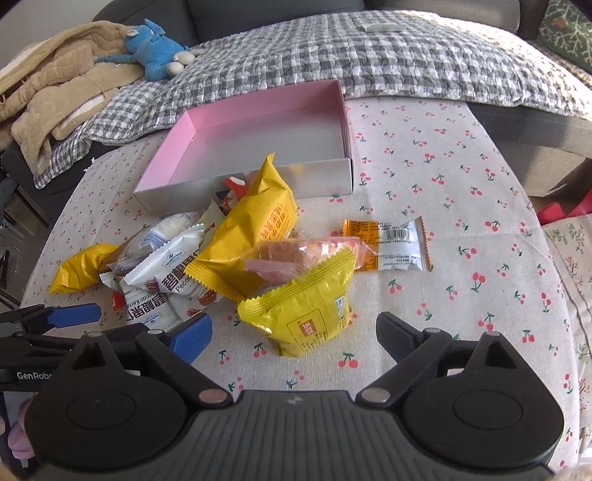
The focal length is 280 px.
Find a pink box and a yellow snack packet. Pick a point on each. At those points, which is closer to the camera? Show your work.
Pink box: at (217, 141), depth ≈ 38.1 cm
Yellow snack packet: at (263, 214), depth ≈ 19.4 cm
Depths: 19.4 < 38.1
Answer: yellow snack packet
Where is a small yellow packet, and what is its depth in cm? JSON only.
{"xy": [77, 274], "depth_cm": 26.1}
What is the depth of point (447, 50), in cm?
31.1
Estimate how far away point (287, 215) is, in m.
0.21
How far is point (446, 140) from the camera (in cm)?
28.6
